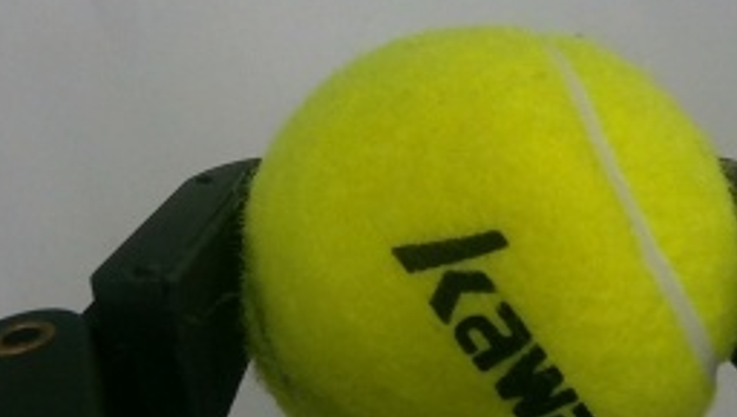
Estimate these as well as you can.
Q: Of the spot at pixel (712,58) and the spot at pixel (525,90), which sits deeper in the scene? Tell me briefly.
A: The spot at pixel (712,58) is further.
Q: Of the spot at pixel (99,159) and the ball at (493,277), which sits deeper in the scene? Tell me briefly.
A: The spot at pixel (99,159) is further.
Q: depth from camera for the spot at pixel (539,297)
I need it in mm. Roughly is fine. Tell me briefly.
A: Maybe 62 mm.
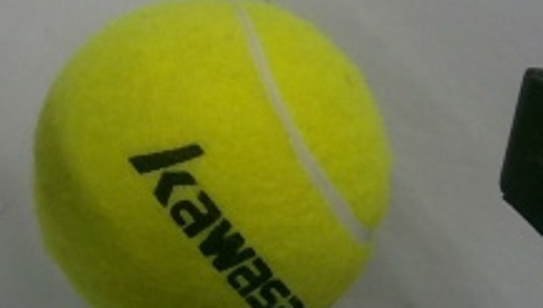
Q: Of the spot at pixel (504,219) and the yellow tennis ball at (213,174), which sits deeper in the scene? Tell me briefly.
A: The spot at pixel (504,219) is further.
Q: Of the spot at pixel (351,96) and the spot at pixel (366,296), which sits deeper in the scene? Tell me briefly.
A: The spot at pixel (366,296) is further.
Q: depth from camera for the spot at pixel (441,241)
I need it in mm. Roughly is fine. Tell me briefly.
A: Maybe 141 mm.
